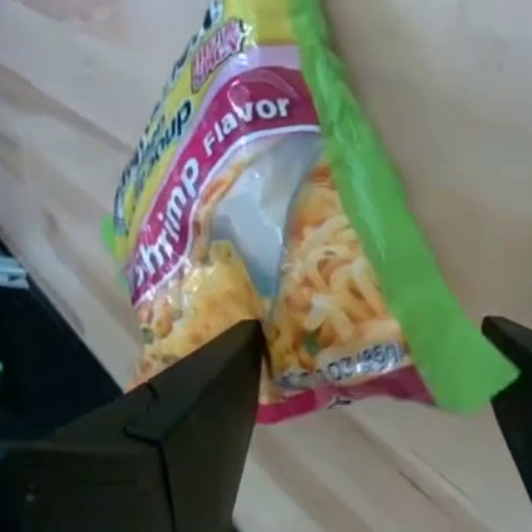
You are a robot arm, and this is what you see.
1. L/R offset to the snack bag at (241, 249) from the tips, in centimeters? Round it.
Something like 3 centimeters to the left.
